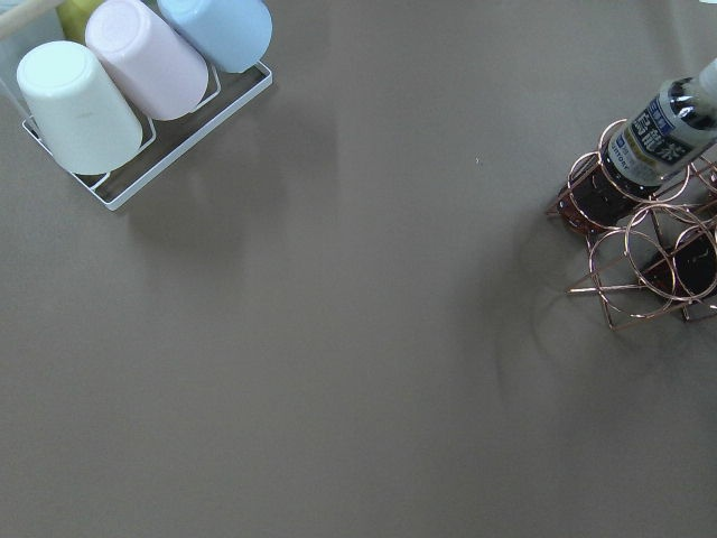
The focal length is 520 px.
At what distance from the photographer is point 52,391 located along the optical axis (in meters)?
0.447

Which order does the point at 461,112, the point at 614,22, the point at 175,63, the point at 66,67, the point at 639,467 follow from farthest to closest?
the point at 614,22 → the point at 461,112 → the point at 639,467 → the point at 175,63 → the point at 66,67

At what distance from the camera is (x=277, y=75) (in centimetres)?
58.0

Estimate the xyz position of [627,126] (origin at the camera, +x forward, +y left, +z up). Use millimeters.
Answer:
(439, -227, 123)

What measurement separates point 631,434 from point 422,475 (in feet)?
0.675

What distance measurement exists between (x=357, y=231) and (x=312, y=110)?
0.493ft

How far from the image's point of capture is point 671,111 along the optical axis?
39.7 centimetres

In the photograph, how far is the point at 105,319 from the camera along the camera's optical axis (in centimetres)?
47.2

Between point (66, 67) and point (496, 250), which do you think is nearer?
point (66, 67)

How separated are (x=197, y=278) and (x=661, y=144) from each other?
41.6cm

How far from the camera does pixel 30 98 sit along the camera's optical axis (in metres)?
0.368

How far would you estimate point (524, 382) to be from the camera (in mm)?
496

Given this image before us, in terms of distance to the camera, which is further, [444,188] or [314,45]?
[314,45]

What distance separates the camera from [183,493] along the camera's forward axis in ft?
1.419

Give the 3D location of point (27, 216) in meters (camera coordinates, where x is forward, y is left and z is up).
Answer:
(0.495, 0.316, 0.053)

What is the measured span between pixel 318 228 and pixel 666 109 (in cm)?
31.5

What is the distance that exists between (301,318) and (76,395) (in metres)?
0.204

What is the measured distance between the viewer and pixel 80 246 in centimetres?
49.1

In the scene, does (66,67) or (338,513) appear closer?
(66,67)

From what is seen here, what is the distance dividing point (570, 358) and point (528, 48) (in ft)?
1.237

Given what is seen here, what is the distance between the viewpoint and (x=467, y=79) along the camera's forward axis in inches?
23.96

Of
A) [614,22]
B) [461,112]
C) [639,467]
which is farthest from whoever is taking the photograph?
[614,22]

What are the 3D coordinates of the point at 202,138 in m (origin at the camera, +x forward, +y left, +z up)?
(0.544, 0.164, 0.139)
